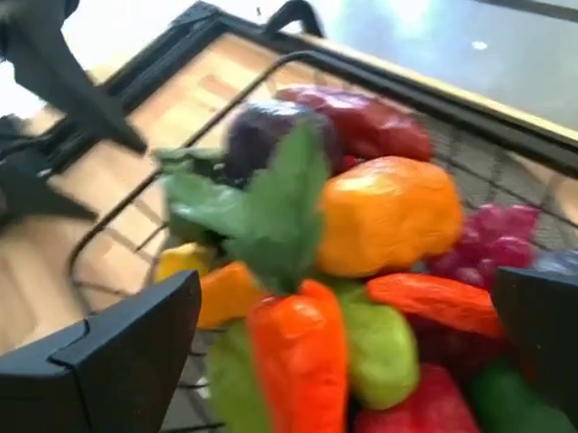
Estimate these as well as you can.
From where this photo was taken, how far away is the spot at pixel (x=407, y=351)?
167 millimetres
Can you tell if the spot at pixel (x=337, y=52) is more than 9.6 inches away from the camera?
yes
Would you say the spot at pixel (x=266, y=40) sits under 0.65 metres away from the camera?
yes
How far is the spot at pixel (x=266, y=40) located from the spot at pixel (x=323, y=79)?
117 millimetres
